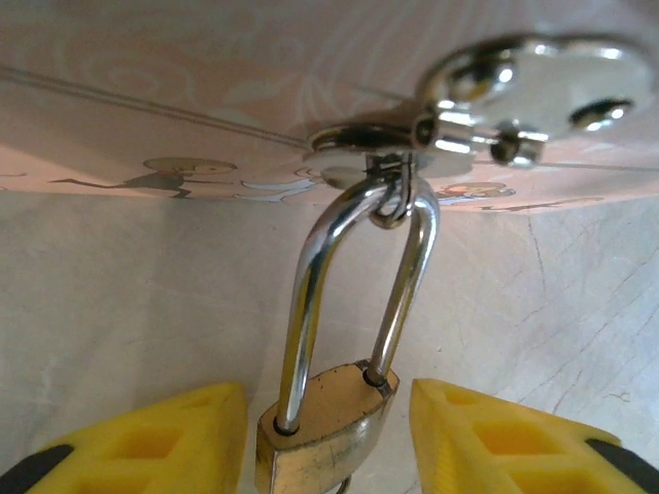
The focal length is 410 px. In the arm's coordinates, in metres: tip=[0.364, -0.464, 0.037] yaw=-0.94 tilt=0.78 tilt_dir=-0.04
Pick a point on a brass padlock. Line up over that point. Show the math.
Brass padlock: at (320, 433)
Spot straight below the gripper: (327, 401)
Gap right in the picture ~ -0.012 m
Gap up in the picture ~ 0.000 m
Picture right, in the arm's axes = (cos(yaw), sin(yaw)) = (cos(-0.94), sin(-0.94)) = (0.590, -0.808)
Picture up, in the arm's axes = (-sin(yaw), cos(yaw)) = (0.808, 0.590)
Move = gap right * picture right + gap up * picture up = -0.012 * (0.590, -0.808) + 0.000 * (0.808, 0.590) = (-0.007, 0.010) m
Goal = tip + move = (0.364, -0.464) + (-0.007, 0.010) = (0.357, -0.454) m
Length of the move = sqrt((-0.007)**2 + 0.010**2) = 0.012 m
Lined up before the move (within 0.02 m)? 0.012 < 0.02, so yes
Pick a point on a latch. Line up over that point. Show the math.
Latch: at (484, 98)
Spot straight below the gripper: (327, 401)
Gap right in the picture ~ -0.021 m (as if seen from straight overhead; perspective puts the point's pixel right of the landing spot)
Gap up in the picture ~ 0.041 m
Picture right, in the arm's axes = (cos(yaw), sin(yaw)) = (cos(-0.94), sin(-0.94)) = (0.590, -0.808)
Picture up, in the arm's axes = (-sin(yaw), cos(yaw)) = (0.808, 0.590)
Move = gap right * picture right + gap up * picture up = -0.021 * (0.590, -0.808) + 0.041 * (0.808, 0.590) = (0.021, 0.041) m
Goal = tip + move = (0.364, -0.464) + (0.021, 0.041) = (0.385, -0.423) m
Length of the move = sqrt(0.021**2 + 0.041**2) = 0.046 m
Lined up before the move (within 0.02 m)? 0.046 >= 0.02, so no
